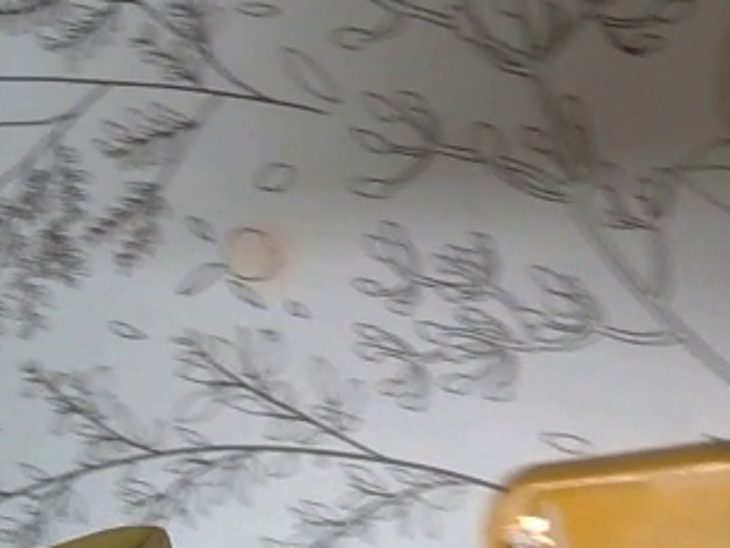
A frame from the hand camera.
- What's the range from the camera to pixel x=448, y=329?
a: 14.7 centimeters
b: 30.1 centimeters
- a
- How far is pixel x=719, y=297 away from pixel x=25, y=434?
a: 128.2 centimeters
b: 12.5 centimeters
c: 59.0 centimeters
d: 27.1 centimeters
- b
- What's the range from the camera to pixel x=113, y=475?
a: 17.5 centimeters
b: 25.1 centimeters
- a
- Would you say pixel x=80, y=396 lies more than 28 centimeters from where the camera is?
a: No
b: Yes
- a
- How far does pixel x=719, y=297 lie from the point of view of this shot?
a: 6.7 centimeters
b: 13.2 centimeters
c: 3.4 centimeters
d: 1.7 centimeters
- b
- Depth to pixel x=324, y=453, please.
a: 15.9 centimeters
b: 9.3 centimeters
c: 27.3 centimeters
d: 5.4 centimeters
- a
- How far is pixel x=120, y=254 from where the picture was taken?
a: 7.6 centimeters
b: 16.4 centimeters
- b
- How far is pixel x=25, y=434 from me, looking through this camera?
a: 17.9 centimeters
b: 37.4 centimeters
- a
